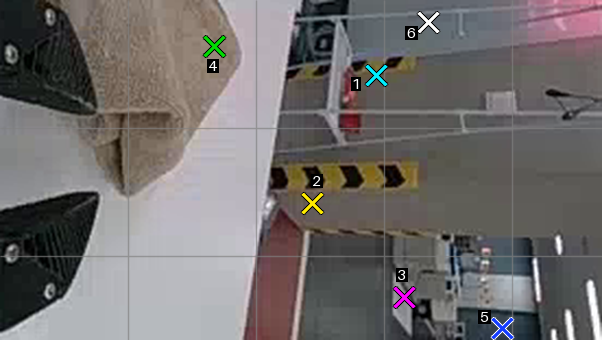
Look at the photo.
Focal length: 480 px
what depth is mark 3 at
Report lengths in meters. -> Mark 3 sits 7.49 meters from the camera.
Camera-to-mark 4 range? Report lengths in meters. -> From the lens, mark 4 is about 0.38 meters away.
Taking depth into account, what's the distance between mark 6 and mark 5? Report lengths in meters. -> In the real scene, mark 6 and mark 5 are separated by 11.91 meters, point to point.
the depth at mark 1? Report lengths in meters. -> The depth of mark 1 is 2.49 meters.
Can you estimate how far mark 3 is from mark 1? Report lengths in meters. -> Mark 3 lies at a distance from mark 1 of about 5.69 meters.
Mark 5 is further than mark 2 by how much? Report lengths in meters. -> The distance from the camera to mark 5 exceeds that to mark 2 by 9.93 meters.
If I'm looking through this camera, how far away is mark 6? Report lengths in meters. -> The distance from the camera to mark 6 comes out to 2.52 meters.
